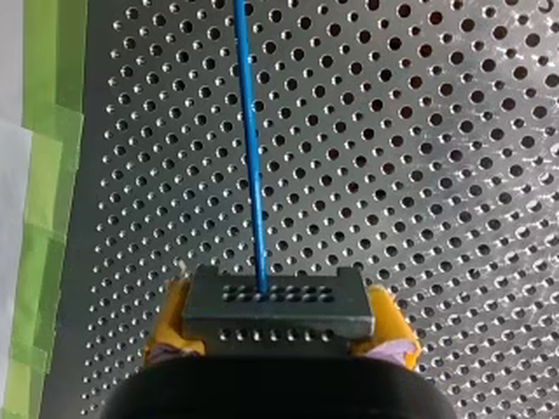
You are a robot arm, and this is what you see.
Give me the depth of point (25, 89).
About 407 mm
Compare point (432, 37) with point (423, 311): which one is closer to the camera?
Point (432, 37)
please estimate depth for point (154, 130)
About 396 mm
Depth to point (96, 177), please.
About 419 mm
